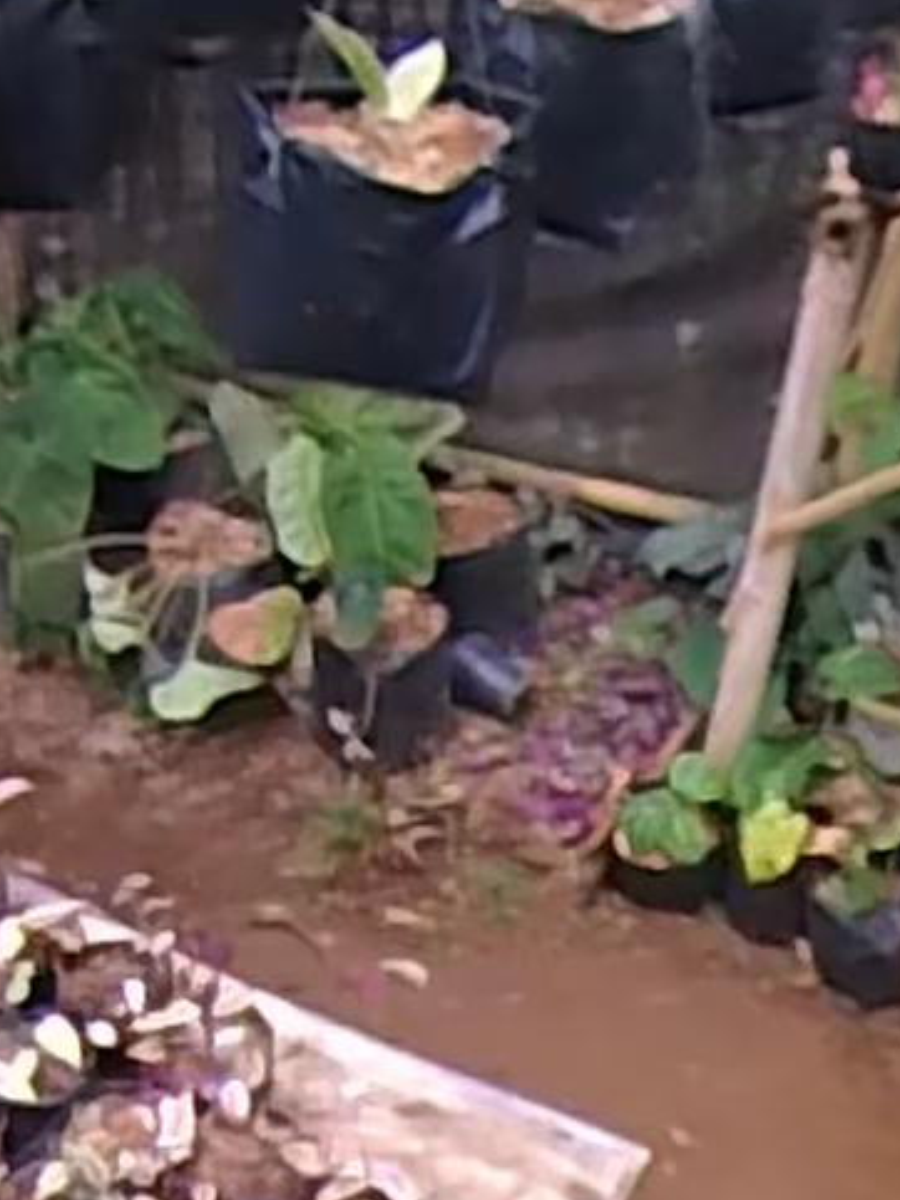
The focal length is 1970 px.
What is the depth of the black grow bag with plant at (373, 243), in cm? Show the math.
Opposite edges: (450, 75), (450, 402)
Physical size ~ 16.9 cm
Size in pixels = 402 - 75 = 327 px
Distance from the camera = focal length * physical size / size in pixels = 1970 * 16.9 / 327 = 101.8 cm
